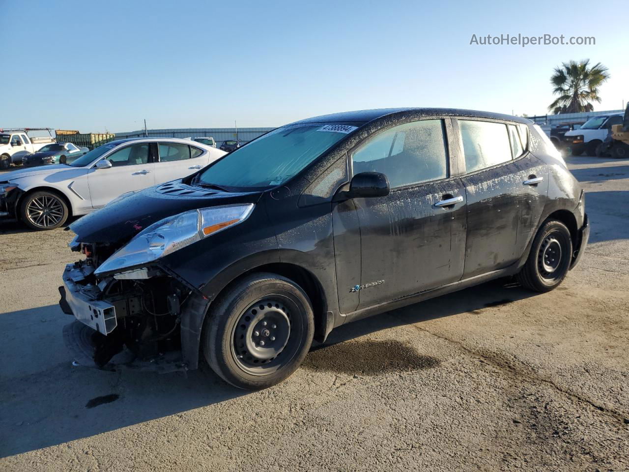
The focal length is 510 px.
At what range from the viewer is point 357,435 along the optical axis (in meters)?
2.81

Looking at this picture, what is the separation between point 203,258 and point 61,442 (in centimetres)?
127

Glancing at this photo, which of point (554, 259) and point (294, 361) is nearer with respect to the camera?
point (294, 361)

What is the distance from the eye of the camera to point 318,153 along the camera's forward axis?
3.60m

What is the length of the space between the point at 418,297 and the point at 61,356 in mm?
2773

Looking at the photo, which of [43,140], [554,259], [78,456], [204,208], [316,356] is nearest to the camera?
[78,456]

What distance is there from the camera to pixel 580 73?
37344 millimetres

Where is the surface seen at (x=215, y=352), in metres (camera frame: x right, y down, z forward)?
(-0.60, 0.70, 3.06)

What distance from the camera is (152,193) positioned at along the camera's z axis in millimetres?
3848

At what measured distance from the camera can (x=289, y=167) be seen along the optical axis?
3.66 meters

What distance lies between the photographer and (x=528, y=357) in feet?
12.1

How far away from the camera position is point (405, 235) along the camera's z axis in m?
3.71

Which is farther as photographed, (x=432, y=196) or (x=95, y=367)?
(x=432, y=196)

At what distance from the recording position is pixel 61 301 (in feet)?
12.1

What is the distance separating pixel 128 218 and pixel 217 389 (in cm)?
127

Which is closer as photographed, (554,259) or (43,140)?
(554,259)

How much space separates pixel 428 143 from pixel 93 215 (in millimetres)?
2602

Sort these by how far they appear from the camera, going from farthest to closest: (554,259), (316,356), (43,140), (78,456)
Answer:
1. (43,140)
2. (554,259)
3. (316,356)
4. (78,456)

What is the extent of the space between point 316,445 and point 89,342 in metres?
1.69

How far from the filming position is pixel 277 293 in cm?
321

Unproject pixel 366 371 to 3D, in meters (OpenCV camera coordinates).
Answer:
(0.36, 0.95, 3.55)

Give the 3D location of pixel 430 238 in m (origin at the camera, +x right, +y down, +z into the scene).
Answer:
(0.88, 0.02, 3.85)

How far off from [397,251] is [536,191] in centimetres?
170
